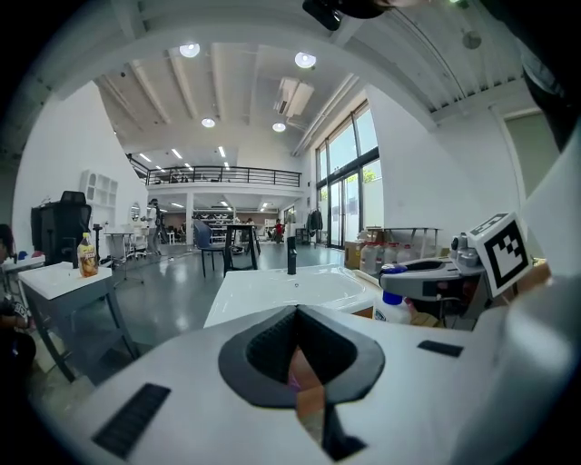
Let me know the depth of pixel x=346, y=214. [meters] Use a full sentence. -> Seen from the camera, pixel x=346, y=214 lies at a depth of 4.131 meters.
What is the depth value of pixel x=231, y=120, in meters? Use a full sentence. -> From the lens, pixel x=231, y=120 is about 5.073 meters away.
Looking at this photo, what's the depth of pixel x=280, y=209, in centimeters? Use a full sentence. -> Along the camera's viewing axis, pixel x=280, y=209 is 775.1 centimeters out.
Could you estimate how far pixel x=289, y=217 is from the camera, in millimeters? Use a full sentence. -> In camera coordinates, pixel x=289, y=217 has a depth of 7114 millimeters.
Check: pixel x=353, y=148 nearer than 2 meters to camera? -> no
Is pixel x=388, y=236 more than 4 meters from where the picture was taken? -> no
